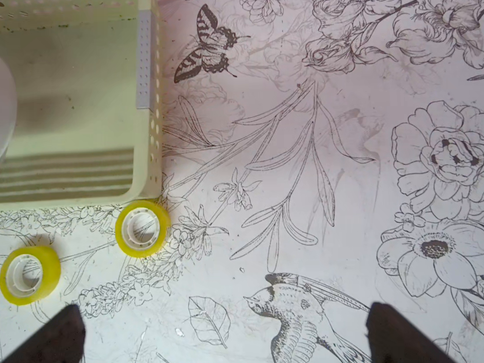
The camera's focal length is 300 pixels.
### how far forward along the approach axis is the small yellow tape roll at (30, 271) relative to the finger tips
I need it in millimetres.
150 millimetres

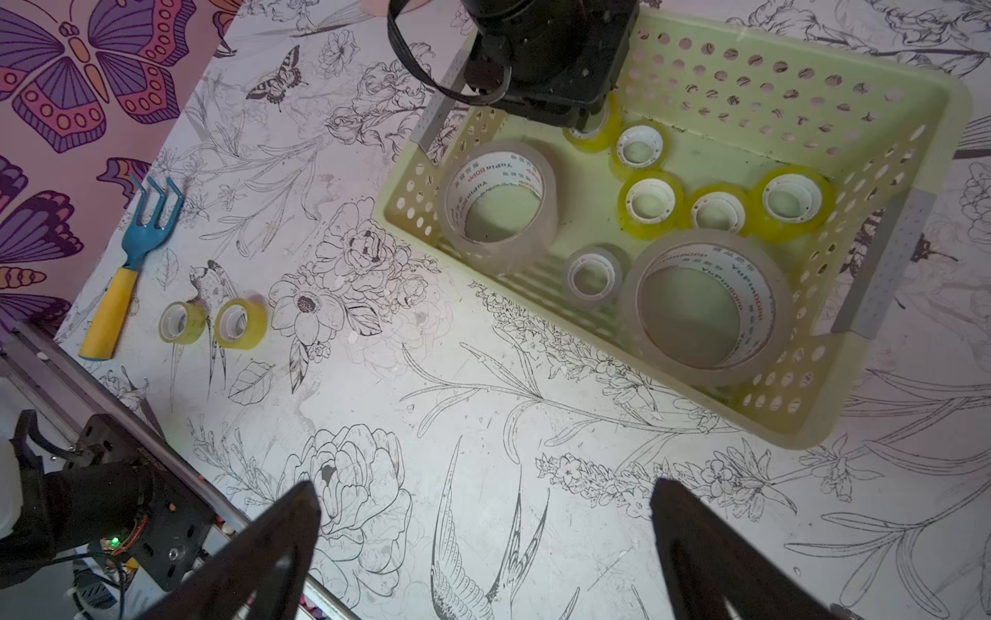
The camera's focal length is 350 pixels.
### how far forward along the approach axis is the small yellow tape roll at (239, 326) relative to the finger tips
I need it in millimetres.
252 millimetres

